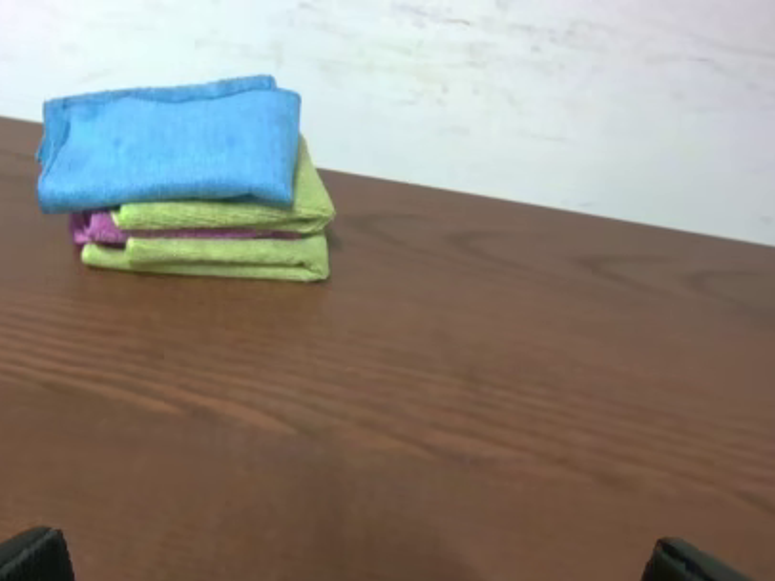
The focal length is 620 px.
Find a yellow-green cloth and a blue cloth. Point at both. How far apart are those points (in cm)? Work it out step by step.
Yellow-green cloth: at (260, 258), depth ≈ 42.9 cm
Blue cloth: at (184, 142), depth ≈ 40.8 cm
Difference across the image ≈ 8.8 cm
Depth difference = 42.9 - 40.8 = 2.1 cm
Straight-line distance = sqrt(difference across the image^2 + depth difference^2) = sqrt(8.8^2 + 2.1^2) = 9.0 cm
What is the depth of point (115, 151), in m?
0.401
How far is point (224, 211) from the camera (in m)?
0.407
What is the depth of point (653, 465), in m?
0.344
